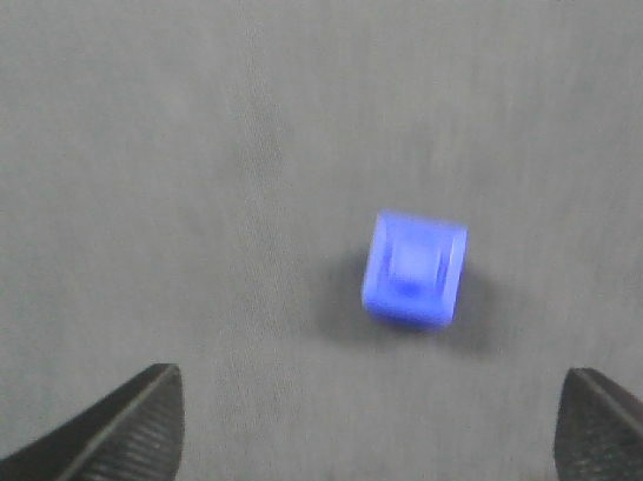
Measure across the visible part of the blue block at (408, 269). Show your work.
Actual size: about 4.7 cm
Endpoints: (367, 261), (460, 279)
Apparent size = sqrt((460 - 367)^2 + (279 - 261)^2) = 95 px
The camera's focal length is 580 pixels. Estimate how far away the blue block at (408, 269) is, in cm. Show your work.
Distance = focal length * actual size / apparent size = 580 * 4.7 / 95 = 28.7 cm
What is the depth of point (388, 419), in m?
0.345
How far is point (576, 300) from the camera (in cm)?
35.2
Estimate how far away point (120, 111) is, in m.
0.395
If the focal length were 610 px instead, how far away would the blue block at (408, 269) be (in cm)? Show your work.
Distance = focal length * actual size / apparent size = 610 * 4.7 / 95 = 30.2 cm
